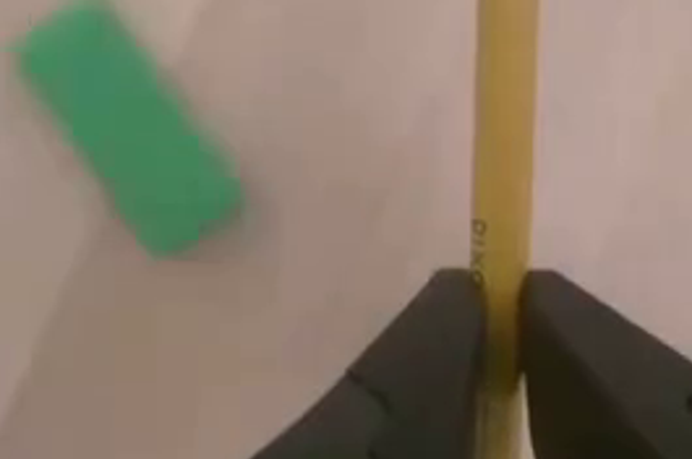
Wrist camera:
Query: The yellow pencil at [507, 6] is the destination. Which way should the green eraser at [126, 126] be pushed: left or right?
Result: Right
Query: With the yellow pencil at [507, 6] as the fixed target, is the green eraser at [126, 126] moved down or up in the image?
Result: Up
Query: depth relative to the camera, the green eraser at [126, 126] vs the yellow pencil at [507, 6]: farther or closer?
Result: Farther
Query: Is the green eraser at [126, 126] narrower than 2 inches or not?
Result: Yes
